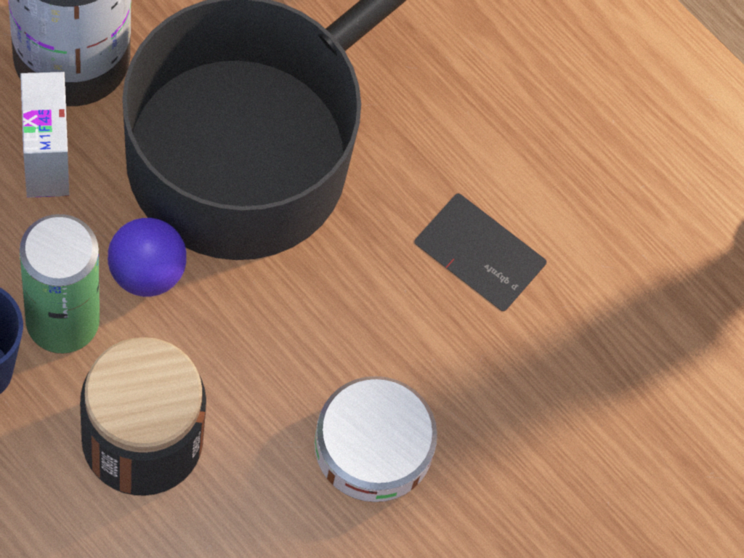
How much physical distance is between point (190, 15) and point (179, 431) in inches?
12.78

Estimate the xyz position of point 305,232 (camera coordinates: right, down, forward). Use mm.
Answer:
(-49, -34, 1983)

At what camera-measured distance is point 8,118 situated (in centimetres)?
201.7

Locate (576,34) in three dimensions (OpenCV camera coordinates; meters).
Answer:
(0.157, -0.188, 2.085)

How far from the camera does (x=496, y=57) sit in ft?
6.80

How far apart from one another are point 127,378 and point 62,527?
13.3cm

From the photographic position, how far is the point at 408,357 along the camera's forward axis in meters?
1.97

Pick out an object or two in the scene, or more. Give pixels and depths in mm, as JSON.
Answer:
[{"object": "jar", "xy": [142, 416], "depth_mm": 1827}, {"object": "pot", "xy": [244, 122], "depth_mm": 2028}]

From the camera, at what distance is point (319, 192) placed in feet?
6.32

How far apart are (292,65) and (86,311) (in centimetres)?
27.0

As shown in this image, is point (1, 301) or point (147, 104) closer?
point (1, 301)

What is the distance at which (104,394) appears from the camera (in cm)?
183.1

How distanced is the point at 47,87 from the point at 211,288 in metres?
0.19

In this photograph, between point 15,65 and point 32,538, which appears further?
point 15,65

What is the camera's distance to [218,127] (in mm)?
2024

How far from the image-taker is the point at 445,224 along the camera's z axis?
6.603ft

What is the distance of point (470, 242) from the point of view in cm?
200.9

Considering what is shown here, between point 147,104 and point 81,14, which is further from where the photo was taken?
point 147,104
